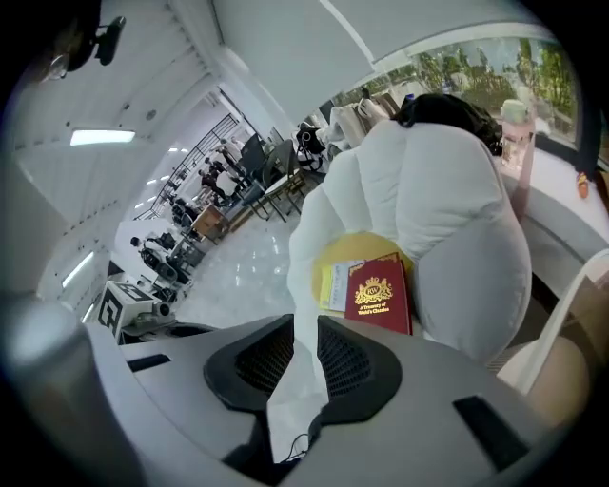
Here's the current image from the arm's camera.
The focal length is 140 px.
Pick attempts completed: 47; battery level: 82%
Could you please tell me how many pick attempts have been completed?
47 pick attempts have been completed.

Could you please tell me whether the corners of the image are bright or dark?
The corners of the image are dark, as the wide-angle lens leaves black around the edges.

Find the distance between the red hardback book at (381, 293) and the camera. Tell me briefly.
Close to 0.33 metres.

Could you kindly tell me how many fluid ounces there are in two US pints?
There are 32 US fluid ounces in two US pints.

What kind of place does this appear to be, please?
It appears to be a large indoor workspace with a shiny pale floor, ceiling lights and windows.

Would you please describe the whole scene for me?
A gripper with dark fingers points towards a padded white chair with a yellow cushion, on which a red book and a yellow-and-white printed item are lying. There is a window with greenery outside at the upper right. In the background on the left, there are people, chairs and equipment in a large bright room.

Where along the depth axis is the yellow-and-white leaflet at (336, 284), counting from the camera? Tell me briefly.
0.52 metres or so.

